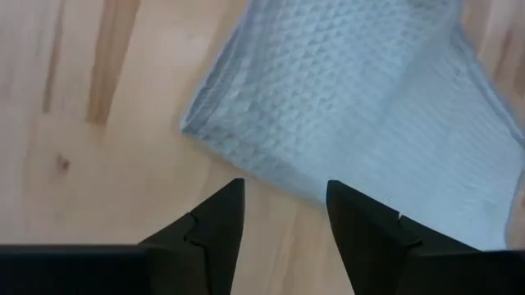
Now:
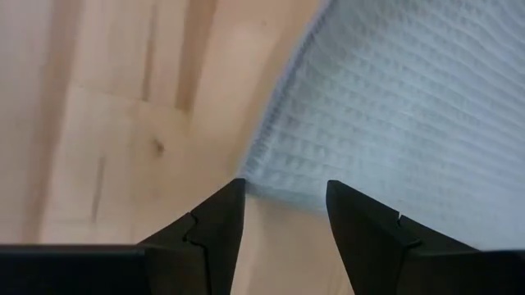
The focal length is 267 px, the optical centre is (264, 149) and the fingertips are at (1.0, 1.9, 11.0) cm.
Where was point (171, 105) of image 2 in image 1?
[81, 118]
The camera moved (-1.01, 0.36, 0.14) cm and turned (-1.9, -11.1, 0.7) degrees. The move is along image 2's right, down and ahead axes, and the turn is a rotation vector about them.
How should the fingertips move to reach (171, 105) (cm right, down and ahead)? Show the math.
Match in image 1: (81, 118)
Lens distortion: small, but the point shifts too little to triangulate reliably
Depth by eye ≈ 10.1 cm
Right of the camera = (x − centre x) × depth / focal length = (171 − 264) × 10.1 / 267 = -3.5 cm
Down from the camera = (y − centre y) × depth / focal length = (105 − 149) × 10.1 / 267 = -1.7 cm
Offset = (right, down, depth) − fingertips = (-3.5, -1.7, 10.1) − (1.0, 1.9, 11.0) = (-4.5, -3.6, -0.9) cm
Between the fingers? no
